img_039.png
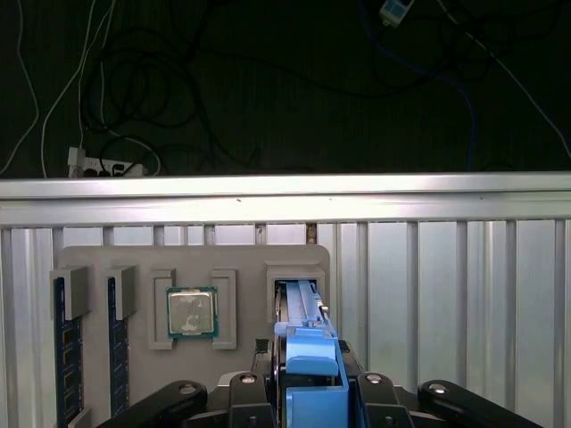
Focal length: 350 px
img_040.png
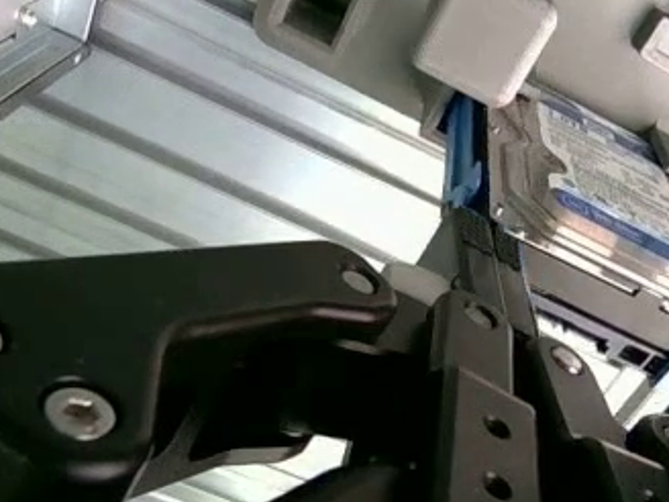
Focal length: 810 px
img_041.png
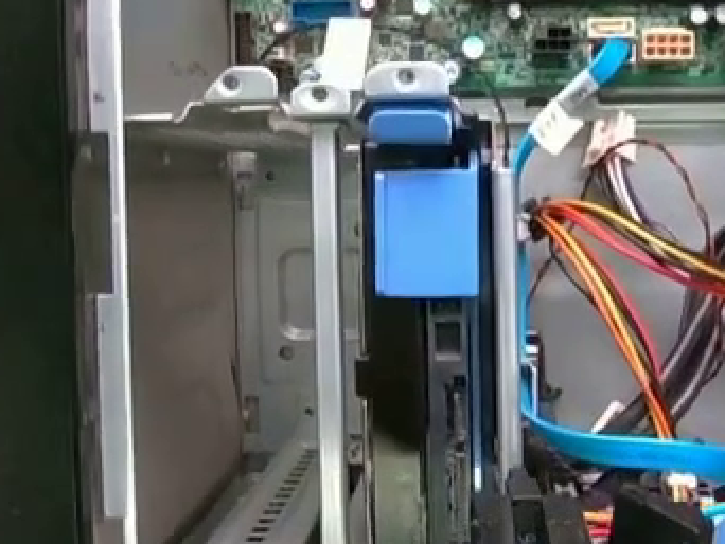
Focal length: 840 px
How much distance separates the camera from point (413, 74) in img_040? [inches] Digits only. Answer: 13.8
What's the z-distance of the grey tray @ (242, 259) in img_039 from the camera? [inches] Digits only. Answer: 10.7
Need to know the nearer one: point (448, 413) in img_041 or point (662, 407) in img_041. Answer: point (448, 413) in img_041
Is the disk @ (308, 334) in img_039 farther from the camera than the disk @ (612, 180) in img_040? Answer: no
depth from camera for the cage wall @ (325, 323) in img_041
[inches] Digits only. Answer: 7.2
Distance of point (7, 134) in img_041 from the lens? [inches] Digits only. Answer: 6.6
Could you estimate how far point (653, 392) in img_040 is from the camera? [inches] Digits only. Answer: 16.4
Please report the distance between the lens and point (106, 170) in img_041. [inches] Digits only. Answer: 6.8
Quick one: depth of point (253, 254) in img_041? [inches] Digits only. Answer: 13.4
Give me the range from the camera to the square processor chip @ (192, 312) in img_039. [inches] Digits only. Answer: 10.2
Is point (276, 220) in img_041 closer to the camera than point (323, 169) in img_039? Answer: yes
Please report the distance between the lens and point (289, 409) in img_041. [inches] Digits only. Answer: 13.5
